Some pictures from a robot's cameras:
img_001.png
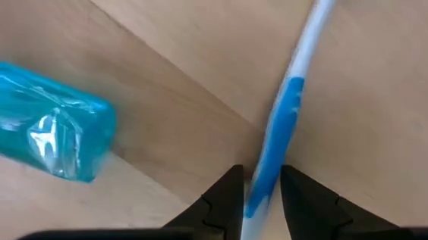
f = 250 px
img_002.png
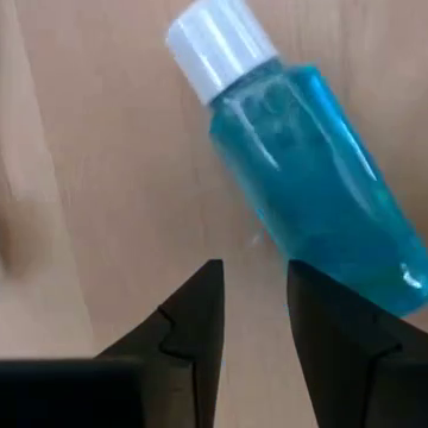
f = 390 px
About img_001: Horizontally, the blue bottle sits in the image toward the left.
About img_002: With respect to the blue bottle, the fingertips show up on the left side of the frame.
